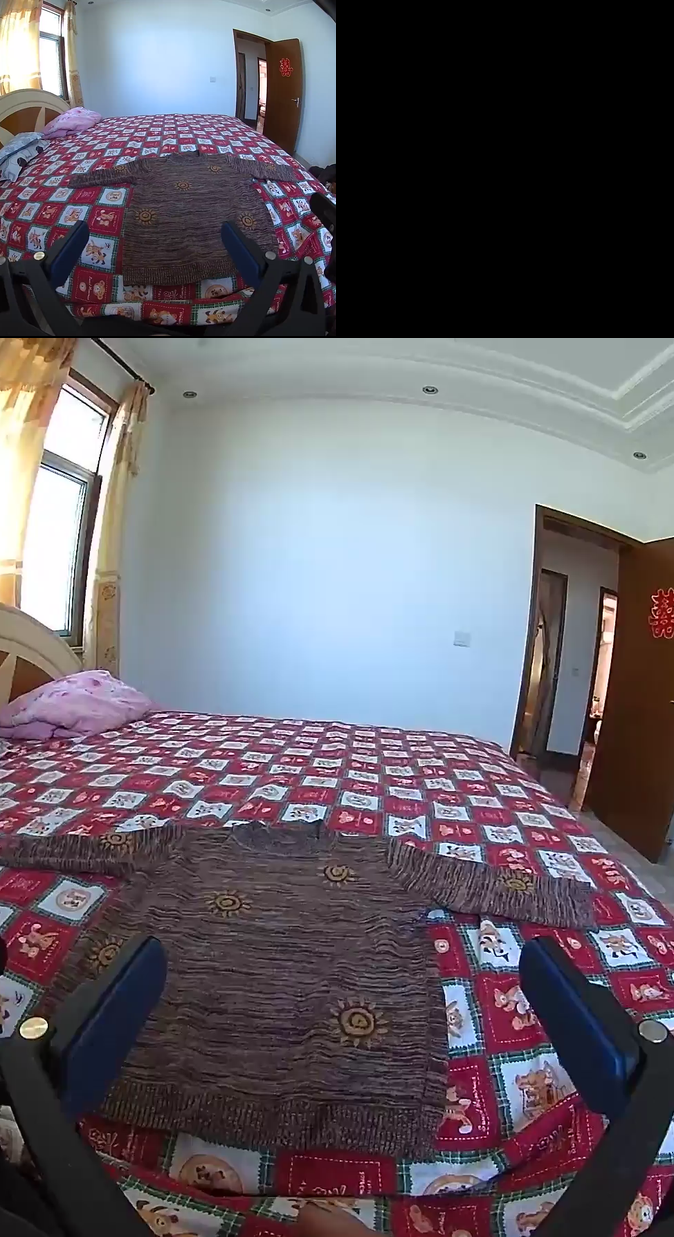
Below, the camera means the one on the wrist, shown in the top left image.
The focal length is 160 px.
3D distance between the spot at 227,113 and the bed seen at 60,207 = 2.71 metres
the spot at 233,105 distance from the brown knitted sweater seen at 192,209 = 2.58 metres
the spot at 233,105/the bed seen at 60,207 closer to camera = the bed seen at 60,207
the brown knitted sweater seen at 192,209 observed depth = 0.40 metres
the spot at 90,127 z-depth = 1.29 metres
direct distance the spot at 212,54–the spot at 152,211 = 2.65 metres
the spot at 152,211 observed depth = 0.40 metres
distance camera to the spot at 227,113 = 2.47 metres
